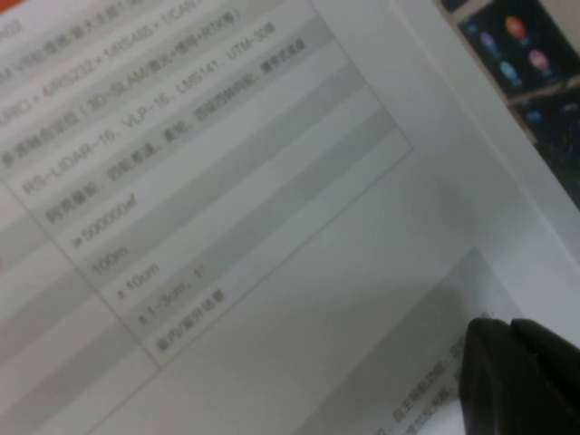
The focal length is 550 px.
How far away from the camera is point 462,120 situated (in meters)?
0.15

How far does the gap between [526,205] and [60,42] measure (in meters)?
0.12

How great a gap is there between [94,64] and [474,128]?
0.320 ft

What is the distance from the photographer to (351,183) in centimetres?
13.5

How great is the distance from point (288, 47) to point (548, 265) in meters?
0.09

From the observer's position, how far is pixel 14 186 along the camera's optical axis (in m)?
0.11

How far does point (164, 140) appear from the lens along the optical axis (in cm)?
12.2

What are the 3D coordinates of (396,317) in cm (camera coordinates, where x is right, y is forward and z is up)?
(2.6, 13.2, -2.2)

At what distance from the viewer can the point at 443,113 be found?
0.15m

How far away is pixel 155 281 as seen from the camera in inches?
4.57

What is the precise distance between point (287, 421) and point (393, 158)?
69 millimetres

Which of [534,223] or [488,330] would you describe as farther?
[534,223]

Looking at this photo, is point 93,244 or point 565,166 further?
point 565,166

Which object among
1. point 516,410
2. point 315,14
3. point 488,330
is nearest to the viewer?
point 516,410

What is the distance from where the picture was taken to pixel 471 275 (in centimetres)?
14.1

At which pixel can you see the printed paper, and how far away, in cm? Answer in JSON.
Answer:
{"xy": [227, 227], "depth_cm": 12.3}

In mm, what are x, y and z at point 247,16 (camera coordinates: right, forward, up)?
(-9, 132, 50)

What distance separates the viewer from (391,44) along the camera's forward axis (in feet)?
0.47
